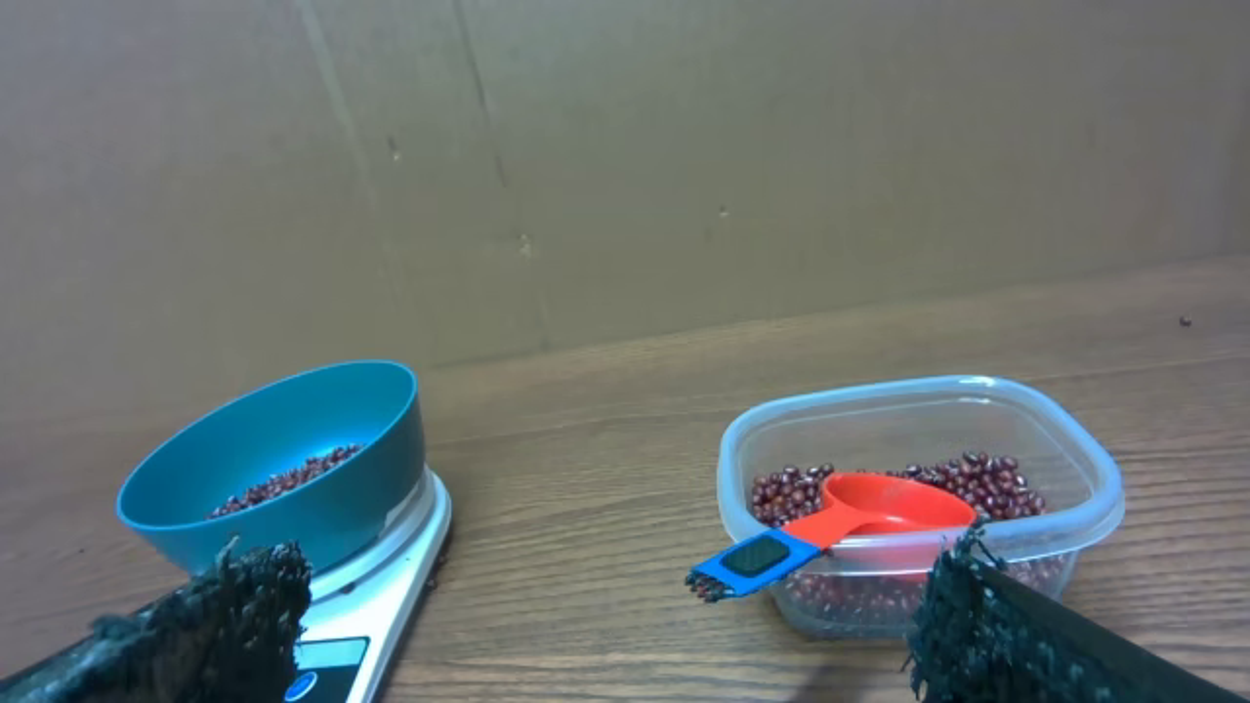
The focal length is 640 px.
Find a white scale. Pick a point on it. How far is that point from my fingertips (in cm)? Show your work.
Where the fingertips would meet: at (618, 581), depth: about 9.5 cm
White scale: at (366, 594), depth: about 34.8 cm
Forward = object depth - fingertip depth = 34.8 - 9.5 = 25.3 cm
Right of the fingertips: about -13.9 cm
Down from the fingertips: about 10.1 cm
Straight-line distance = sqrt(forward^2 + right^2 + down^2) = sqrt(25.3^2 + (-13.9)^2 + 10.1^2) = 30.6 cm
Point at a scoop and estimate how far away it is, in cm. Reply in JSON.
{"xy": [874, 504], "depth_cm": 28.2}
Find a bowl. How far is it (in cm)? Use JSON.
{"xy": [344, 403], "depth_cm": 44.5}
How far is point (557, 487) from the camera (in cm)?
44.4
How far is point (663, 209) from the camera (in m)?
0.586
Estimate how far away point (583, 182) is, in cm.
58.5
